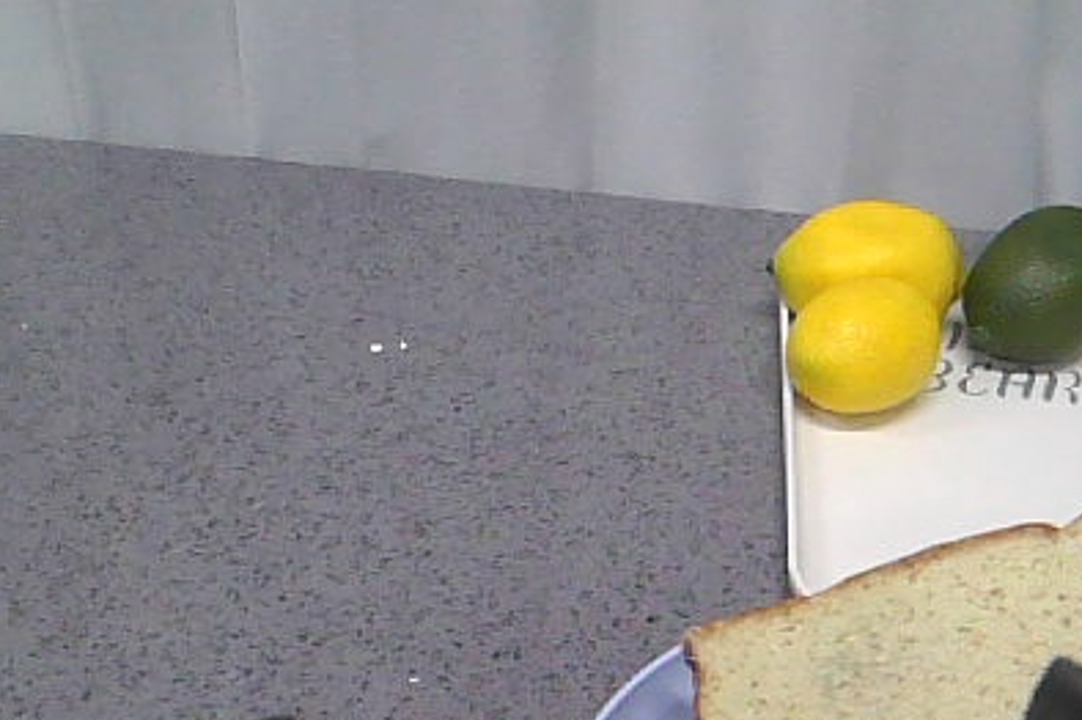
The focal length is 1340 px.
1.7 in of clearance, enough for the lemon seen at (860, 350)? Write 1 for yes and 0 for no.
0

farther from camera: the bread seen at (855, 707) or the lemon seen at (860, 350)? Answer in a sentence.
As for the bread seen at (855, 707) and the lemon seen at (860, 350), the farther away is the lemon.

